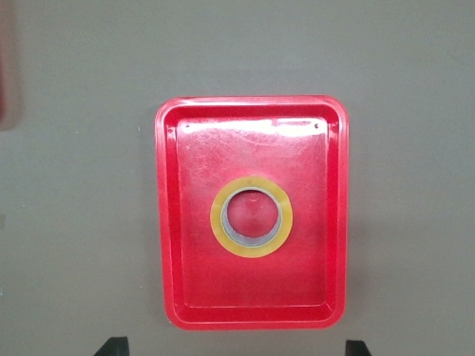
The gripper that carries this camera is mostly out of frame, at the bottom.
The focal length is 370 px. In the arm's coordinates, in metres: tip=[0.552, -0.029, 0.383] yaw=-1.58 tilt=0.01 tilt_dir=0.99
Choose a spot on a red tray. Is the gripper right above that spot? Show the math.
Red tray: at (253, 168)
Going straight down, the gripper lands at: (256, 226)
Gap right in the picture ≈ -0.004 m
Gap up in the picture ≈ 0.086 m
Picture right, in the arm's axes = (cos(yaw), sin(yaw)) = (cos(-1.58), sin(-1.58)) = (-0.009, -1.000)
Picture up, in the arm's axes = (-sin(yaw), cos(yaw)) = (1.000, -0.009)
Move = gap right · picture right + gap up · picture up = -0.004 · (-0.009, -1.000) + 0.086 · (1.000, -0.009) = (0.086, 0.003) m
New position = tip + move = (0.552, -0.029) + (0.086, 0.003) = (0.638, -0.026) m
Length of the move = √(0.086² + 0.003²) = 0.086 m
Lined up (within 0.02 m)? 0.086 ≥ 0.02, so no
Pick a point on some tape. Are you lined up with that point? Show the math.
Tape: at (241, 246)
Going straight down, the gripper lands at: (256, 226)
Gap right in the picture ≈ -0.020 m
Gap up in the picture ≈ -0.020 m
Picture right, in the arm's axes = (cos(yaw), sin(yaw)) = (cos(-1.58), sin(-1.58)) = (-0.009, -1.000)
Picture up, in the arm's axes = (-sin(yaw), cos(yaw)) = (1.000, -0.009)
Move = gap right · picture right + gap up · picture up = -0.020 · (-0.009, -1.000) + (-0.020) · (1.000, -0.009) = (-0.020, 0.020) m
New position = tip + move = (0.552, -0.029) + (-0.020, 0.020) = (0.532, -0.009) m
Length of the move = √((-0.020)² + 0.020²) = 0.028 m
Lined up (within 0.02 m)? 0.028 ≥ 0.02, so no
